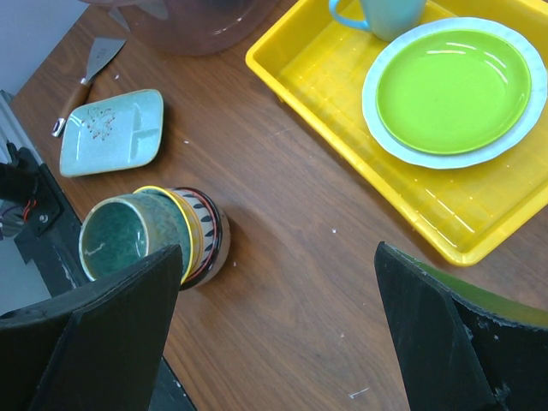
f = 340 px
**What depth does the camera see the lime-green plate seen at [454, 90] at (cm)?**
approximately 36.9 centimetres

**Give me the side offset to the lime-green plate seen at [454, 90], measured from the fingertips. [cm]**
right: 19.3 centimetres

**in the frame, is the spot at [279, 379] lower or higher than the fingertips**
lower

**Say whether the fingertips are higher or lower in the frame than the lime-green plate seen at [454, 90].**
lower

